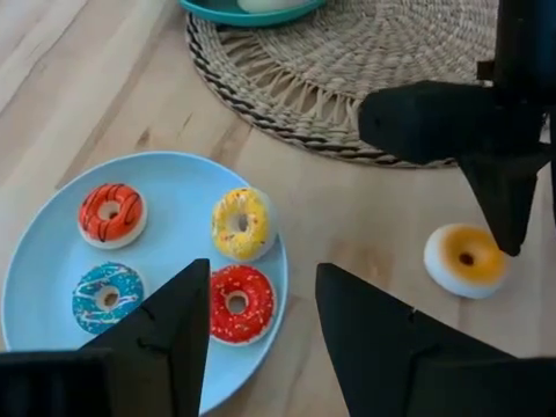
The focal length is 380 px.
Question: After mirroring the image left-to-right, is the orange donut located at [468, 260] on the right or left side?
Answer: left

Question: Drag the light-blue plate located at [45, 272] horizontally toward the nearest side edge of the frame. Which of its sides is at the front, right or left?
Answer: left

